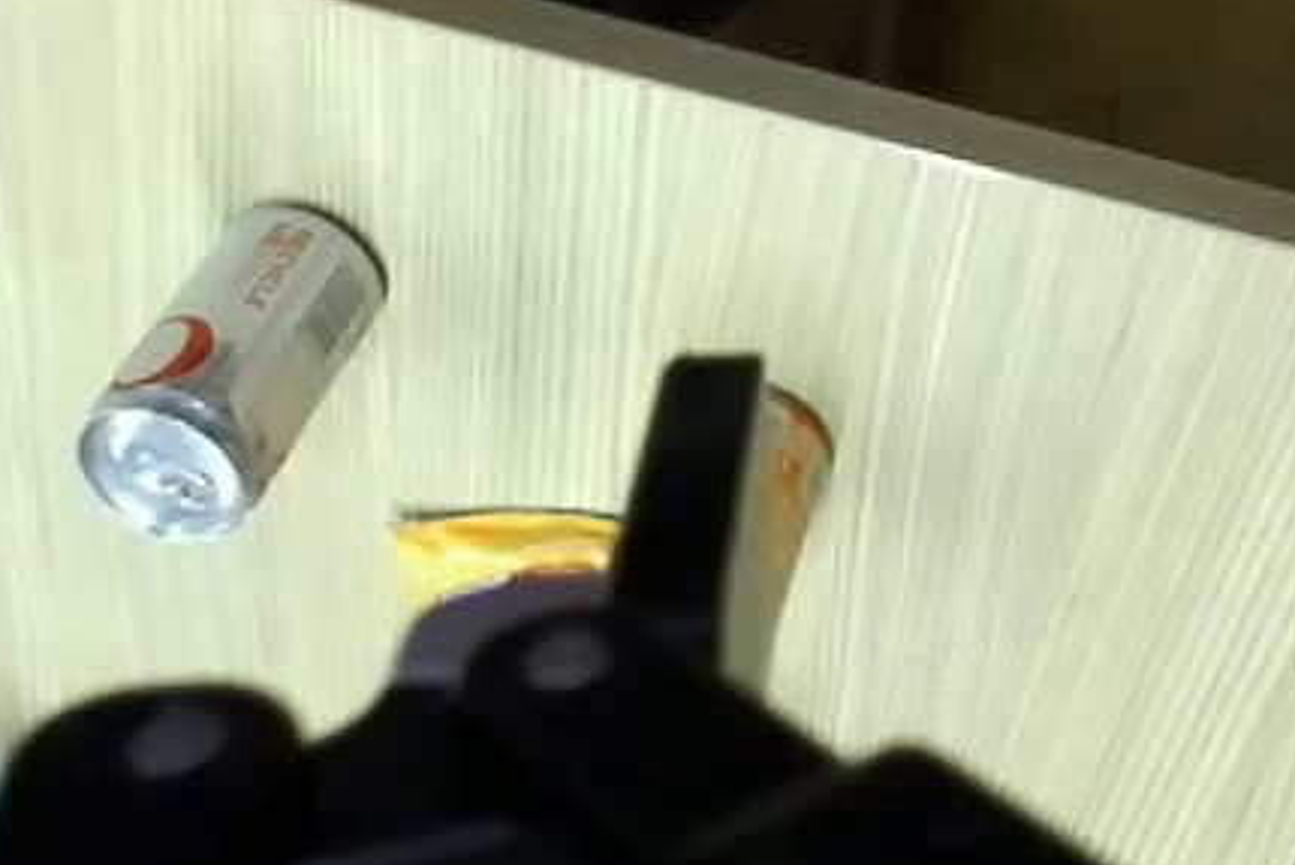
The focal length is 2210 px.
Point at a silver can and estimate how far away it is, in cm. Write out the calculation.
Location: (224, 378)
Endpoints: (130, 522), (331, 221)
Apparent size = √((331 - 130)² + (522 - 221)²) = 362 px
Real size ≈ 10.8 cm
Distance from the camera = focal length · real size / apparent size = 2210 · 10.8 / 362 = 65.9 cm
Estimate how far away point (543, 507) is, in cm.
77.7
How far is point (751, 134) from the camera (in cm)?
65.6
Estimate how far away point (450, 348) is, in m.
0.74
